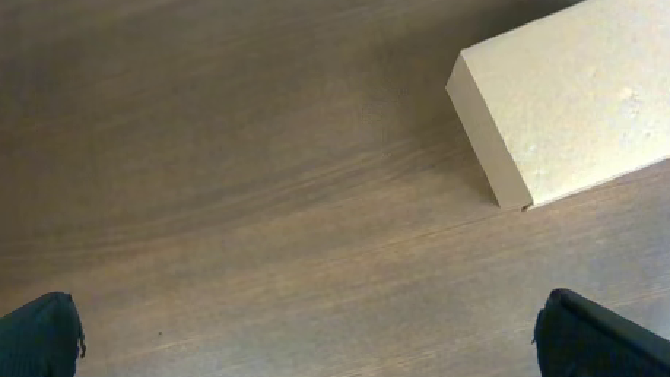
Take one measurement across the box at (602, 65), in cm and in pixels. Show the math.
Real size ~ 13.7 cm
Edges: (579, 5), (642, 167)
Size in pixels = sqrt((642 - 579)**2 + (167 - 5)**2) = 174 px
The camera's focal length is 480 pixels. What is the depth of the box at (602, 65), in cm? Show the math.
Depth = focal length * real size / size in pixels = 480 * 13.7 / 174 = 37.8 cm
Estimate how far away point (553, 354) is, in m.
0.090
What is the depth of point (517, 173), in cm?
36.8
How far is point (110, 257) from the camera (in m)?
0.501
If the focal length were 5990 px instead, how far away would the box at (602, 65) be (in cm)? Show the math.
Depth = focal length * real size / size in pixels = 5990 * 13.7 / 174 = 471.6 cm
